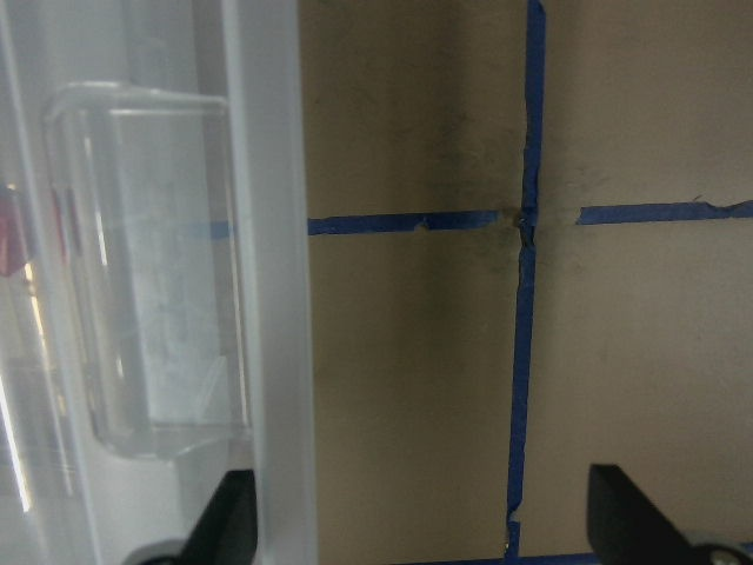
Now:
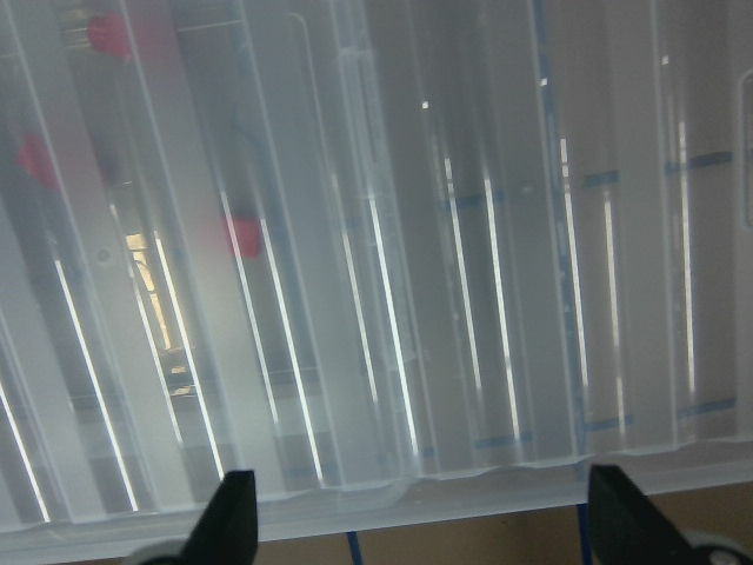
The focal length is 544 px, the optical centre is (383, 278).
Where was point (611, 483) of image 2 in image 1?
on the gripper
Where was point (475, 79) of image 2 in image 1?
out of view
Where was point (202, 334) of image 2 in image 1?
out of view
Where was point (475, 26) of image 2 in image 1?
out of view
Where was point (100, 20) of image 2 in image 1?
out of view
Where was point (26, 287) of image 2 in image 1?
out of view
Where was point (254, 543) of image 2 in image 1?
on the gripper
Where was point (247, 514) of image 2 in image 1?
on the gripper
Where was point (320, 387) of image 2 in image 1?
out of view
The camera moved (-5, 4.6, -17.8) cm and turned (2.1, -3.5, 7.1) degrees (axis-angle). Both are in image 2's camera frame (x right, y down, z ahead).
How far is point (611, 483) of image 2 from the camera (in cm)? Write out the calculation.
In image 1: it moves with the camera, so can't triangulate
Depth ≈ 13.3 cm
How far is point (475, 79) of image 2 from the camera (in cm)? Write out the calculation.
In image 1: out of view, so can't triangulate
Depth ≈ 29.0 cm
